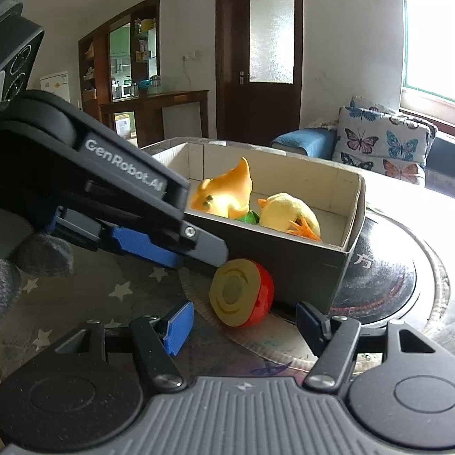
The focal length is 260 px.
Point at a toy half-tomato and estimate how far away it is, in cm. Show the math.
Pixel: (241, 292)
Edge pixels: (230, 327), (252, 261)
Apparent span = sqrt((252 - 230)^2 + (327 - 261)^2) = 70 px
Actual span: about 5.3 cm
Depth = focal length * actual span / apparent span = 260 * 5.3 / 70 = 19.7 cm
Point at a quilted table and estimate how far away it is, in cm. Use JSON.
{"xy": [80, 301], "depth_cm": 21.3}
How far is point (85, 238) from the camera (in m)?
0.144
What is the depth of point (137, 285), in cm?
23.6
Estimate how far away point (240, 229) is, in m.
0.196
